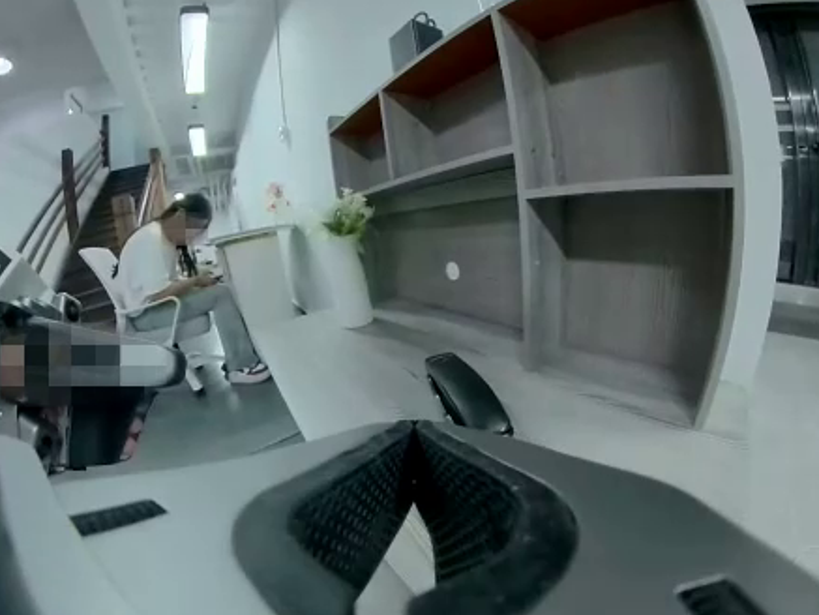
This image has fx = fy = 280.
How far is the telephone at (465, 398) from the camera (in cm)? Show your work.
Physical size: about 5.6 cm
Endpoints: (445, 412), (487, 384)
Apparent size = sqrt((487 - 445)^2 + (412 - 384)^2) = 50 px
Depth = focal length * physical size / apparent size = 280 * 5.6 / 50 = 31.4 cm
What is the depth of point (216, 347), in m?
1.540
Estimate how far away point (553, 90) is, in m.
0.383
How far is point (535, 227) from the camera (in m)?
0.376
